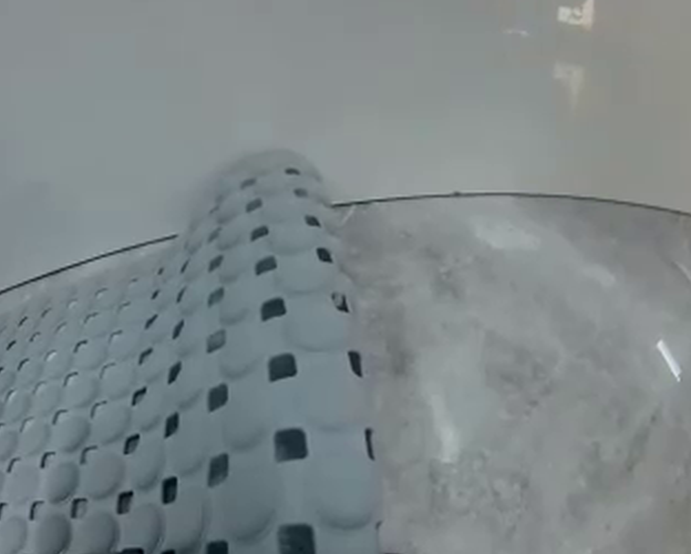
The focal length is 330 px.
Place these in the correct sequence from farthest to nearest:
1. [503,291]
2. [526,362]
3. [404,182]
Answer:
1. [404,182]
2. [503,291]
3. [526,362]

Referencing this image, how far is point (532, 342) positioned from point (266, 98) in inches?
7.75

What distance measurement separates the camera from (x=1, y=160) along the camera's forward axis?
179 millimetres

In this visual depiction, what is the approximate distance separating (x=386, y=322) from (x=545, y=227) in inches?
5.53

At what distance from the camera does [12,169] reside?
0.609ft

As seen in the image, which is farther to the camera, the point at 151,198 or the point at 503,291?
the point at 151,198

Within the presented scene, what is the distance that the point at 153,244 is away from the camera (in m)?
0.247

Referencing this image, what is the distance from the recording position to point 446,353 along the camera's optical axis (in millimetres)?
146

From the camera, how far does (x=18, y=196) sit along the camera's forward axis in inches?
7.77

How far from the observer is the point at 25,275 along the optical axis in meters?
0.235

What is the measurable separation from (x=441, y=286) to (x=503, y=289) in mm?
33

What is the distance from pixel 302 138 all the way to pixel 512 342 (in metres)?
0.171

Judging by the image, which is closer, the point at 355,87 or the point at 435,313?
the point at 435,313

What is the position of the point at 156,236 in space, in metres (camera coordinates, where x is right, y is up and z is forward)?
(-0.145, 0.040, 0.244)

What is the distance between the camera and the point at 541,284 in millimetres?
179

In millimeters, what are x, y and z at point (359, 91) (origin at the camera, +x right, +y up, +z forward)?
(12, 113, 211)

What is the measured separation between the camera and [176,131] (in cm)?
20.6

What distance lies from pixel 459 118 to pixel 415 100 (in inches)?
1.22

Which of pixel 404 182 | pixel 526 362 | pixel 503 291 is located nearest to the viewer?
pixel 526 362

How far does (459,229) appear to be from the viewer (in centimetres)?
21.9

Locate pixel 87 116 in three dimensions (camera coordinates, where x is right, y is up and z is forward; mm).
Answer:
(-158, 120, 185)

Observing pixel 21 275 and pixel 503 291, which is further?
pixel 21 275

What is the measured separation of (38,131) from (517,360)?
31.7 cm
